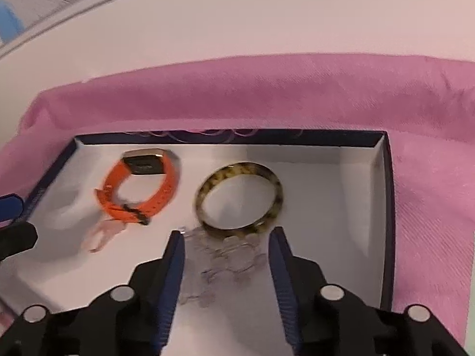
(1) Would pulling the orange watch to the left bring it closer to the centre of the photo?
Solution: no
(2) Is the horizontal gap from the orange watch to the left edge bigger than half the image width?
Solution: no
